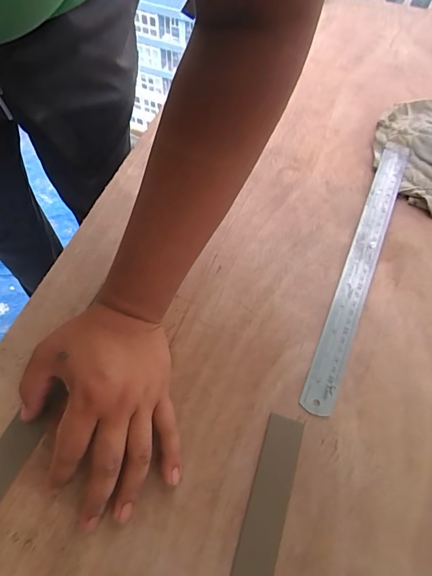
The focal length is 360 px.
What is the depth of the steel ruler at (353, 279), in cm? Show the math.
Endpoints: (401, 146), (312, 415)
Real span ≈ 28.2 cm
Span in the image = sqrt((401 - 312)^2 + (415 - 146)^2) = 283 px
Distance from the camera = focal length * real span / span in the image = 360 * 28.2 / 283 = 35.9 cm
